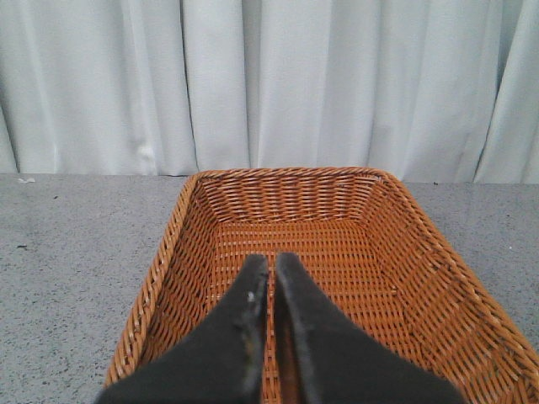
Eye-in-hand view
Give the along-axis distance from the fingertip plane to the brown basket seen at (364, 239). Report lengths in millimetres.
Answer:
roughly 307 millimetres
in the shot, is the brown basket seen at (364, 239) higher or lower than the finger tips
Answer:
higher
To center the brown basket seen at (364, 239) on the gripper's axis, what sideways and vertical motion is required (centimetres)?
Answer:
10.8 centimetres right, then 14.3 centimetres down
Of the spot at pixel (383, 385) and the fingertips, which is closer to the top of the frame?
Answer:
the fingertips
